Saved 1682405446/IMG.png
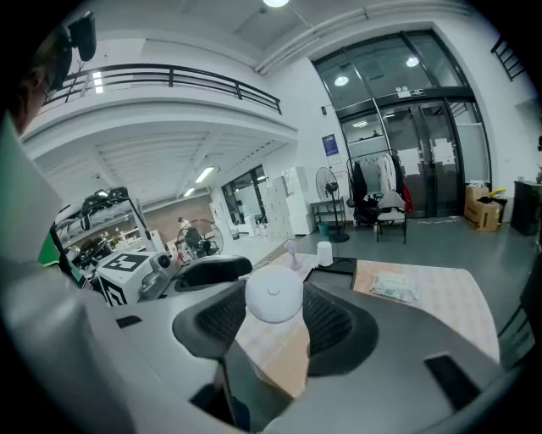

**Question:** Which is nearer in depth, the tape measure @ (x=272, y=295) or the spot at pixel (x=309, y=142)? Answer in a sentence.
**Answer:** Of the tape measure @ (x=272, y=295) and the spot at pixel (x=309, y=142), the shallower in depth is the tape measure @ (x=272, y=295).

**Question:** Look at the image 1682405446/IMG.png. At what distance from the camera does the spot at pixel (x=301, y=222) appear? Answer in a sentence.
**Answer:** Relative to the camera, the spot at pixel (x=301, y=222) sits at a depth of 3.17 meters.

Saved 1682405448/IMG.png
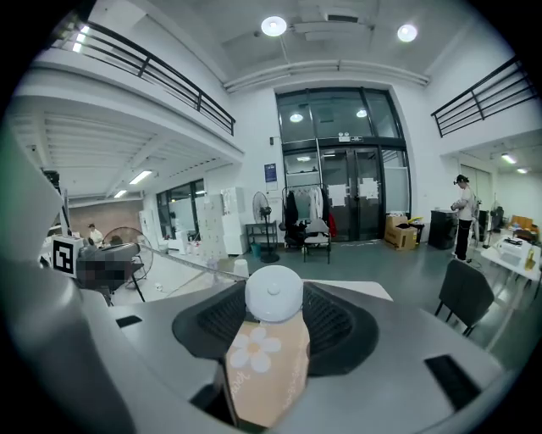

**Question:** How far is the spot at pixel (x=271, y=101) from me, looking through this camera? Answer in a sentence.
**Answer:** Measured from the camera, the spot at pixel (x=271, y=101) is 2.81 meters away.

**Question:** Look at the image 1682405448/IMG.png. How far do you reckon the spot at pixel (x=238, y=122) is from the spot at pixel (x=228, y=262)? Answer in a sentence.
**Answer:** The distance from the spot at pixel (x=238, y=122) to the spot at pixel (x=228, y=262) is 3.82 meters.

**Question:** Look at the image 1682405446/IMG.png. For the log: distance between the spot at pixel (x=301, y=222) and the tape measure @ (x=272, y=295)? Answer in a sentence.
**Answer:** The distance separating the spot at pixel (x=301, y=222) and the tape measure @ (x=272, y=295) is roughly 3.16 meters.

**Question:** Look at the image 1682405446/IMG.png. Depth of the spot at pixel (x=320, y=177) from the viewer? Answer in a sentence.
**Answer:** The range from the camera to the spot at pixel (x=320, y=177) is 2.62 meters.

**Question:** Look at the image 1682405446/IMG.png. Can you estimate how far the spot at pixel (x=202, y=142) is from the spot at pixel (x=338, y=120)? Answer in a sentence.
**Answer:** Taking depth into account, the spot at pixel (x=338, y=120) and the spot at pixel (x=202, y=142) are 3.08 meters apart.

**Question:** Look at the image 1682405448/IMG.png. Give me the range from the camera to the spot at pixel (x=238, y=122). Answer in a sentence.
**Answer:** The camera is separated from the spot at pixel (x=238, y=122) by 3.09 meters.

